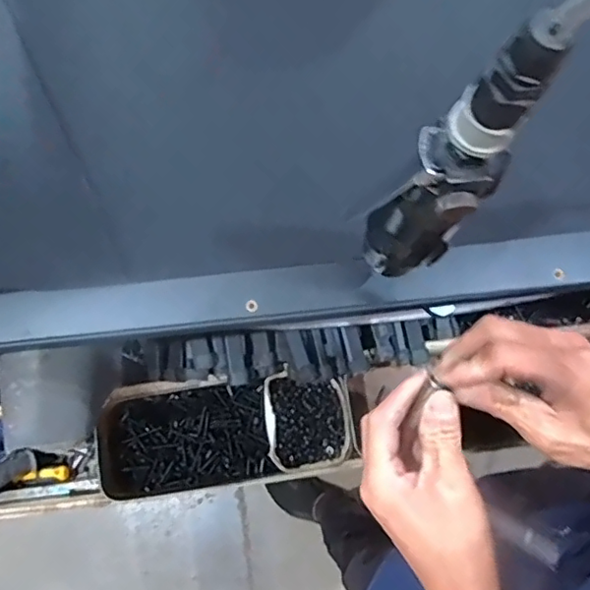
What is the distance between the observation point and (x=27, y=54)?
0.506m

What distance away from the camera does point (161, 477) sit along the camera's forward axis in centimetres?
73.3

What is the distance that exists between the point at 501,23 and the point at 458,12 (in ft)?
0.131

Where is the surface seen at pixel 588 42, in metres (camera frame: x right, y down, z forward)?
(0.269, -0.231, 0.524)

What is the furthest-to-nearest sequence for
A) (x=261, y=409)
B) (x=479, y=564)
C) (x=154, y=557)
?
(x=154, y=557) > (x=261, y=409) > (x=479, y=564)

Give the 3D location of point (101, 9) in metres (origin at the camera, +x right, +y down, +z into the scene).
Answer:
(-0.175, -0.259, 0.518)

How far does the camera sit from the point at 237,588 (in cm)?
128.2

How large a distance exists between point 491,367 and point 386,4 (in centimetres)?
35.4

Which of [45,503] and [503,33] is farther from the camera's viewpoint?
[45,503]

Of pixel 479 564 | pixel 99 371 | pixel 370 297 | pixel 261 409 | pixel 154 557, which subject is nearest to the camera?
pixel 479 564

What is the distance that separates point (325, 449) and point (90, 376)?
31.9 cm

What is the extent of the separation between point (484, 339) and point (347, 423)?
380 millimetres

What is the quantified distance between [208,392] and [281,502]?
0.648 metres

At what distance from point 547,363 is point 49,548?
54.46 inches

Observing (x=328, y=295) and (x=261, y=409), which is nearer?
(x=328, y=295)

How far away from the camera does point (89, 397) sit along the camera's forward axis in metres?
0.536

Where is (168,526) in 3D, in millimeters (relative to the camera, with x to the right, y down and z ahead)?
(-287, 526, 1300)

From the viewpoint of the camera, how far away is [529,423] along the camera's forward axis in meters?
0.362

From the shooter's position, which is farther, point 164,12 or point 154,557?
point 154,557

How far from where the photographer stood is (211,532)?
4.270 feet

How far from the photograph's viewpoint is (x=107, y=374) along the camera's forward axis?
0.567m

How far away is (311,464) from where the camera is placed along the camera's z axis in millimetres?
714

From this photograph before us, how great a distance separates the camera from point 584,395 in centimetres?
34.1
